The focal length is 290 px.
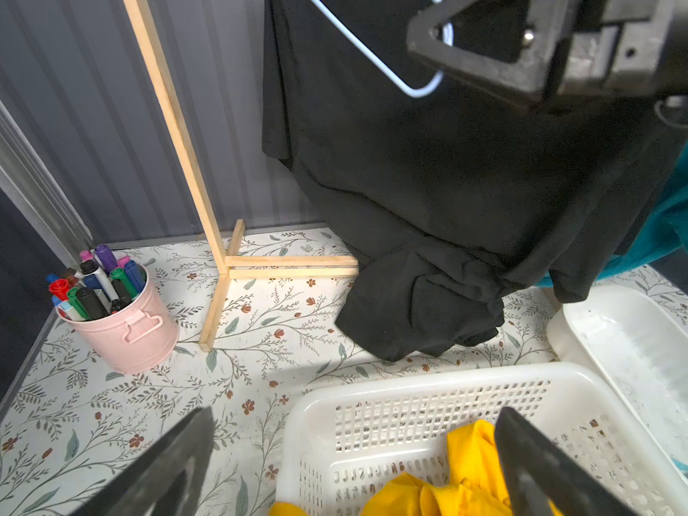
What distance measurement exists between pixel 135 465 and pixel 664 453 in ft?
1.372

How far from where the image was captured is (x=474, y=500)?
0.262 meters

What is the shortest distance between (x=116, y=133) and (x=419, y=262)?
513 mm

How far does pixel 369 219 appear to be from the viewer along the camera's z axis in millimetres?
417

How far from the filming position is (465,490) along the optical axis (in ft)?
0.883

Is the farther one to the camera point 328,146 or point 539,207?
point 328,146

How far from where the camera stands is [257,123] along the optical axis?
19.85 inches

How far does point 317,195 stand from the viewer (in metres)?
0.401

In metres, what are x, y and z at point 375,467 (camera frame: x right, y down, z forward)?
(0.037, 0.224, 0.331)

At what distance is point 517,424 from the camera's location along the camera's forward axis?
0.083 metres

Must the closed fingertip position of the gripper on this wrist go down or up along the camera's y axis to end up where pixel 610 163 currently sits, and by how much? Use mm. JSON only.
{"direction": "up", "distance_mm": 126}

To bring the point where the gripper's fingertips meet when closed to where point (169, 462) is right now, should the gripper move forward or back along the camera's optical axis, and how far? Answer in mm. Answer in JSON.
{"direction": "back", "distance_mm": 20}

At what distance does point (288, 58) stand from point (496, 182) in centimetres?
26.6

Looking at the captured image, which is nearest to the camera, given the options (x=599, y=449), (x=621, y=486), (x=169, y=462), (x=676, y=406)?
(x=169, y=462)

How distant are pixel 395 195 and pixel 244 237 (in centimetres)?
34.6

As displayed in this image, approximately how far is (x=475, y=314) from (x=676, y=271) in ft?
1.857

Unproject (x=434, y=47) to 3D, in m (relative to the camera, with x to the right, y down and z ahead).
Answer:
(0.049, -0.106, 0.154)

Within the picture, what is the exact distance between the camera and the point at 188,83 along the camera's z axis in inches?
17.51

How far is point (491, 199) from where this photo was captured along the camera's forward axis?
1.092 ft

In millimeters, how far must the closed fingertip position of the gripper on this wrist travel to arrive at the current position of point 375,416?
235

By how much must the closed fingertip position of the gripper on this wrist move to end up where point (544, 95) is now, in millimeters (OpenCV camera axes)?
(91, -121, 37)

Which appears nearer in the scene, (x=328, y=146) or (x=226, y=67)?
(x=328, y=146)

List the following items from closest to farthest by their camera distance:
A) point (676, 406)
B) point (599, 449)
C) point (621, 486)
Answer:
point (621, 486) → point (599, 449) → point (676, 406)

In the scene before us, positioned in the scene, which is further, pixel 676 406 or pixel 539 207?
pixel 676 406

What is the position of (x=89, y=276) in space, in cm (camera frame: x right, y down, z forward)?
(-27.6, 1.9, 32.2)

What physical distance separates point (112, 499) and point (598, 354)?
0.581 m

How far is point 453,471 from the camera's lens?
0.989 ft
